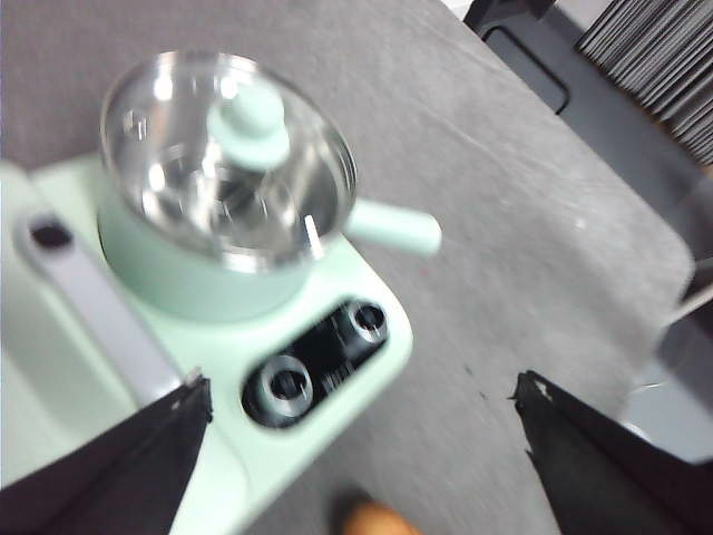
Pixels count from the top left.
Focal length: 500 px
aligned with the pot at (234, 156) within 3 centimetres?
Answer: nope
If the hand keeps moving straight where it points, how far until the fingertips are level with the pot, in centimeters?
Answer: In the gripper's forward direction, the gap from the tips to the pot measures 19.0 centimetres.
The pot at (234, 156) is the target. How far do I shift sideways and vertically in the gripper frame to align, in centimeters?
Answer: The alignment correction needed for the pot at (234, 156) in the end effector's frame is 7.6 centimetres left and 2.9 centimetres up.
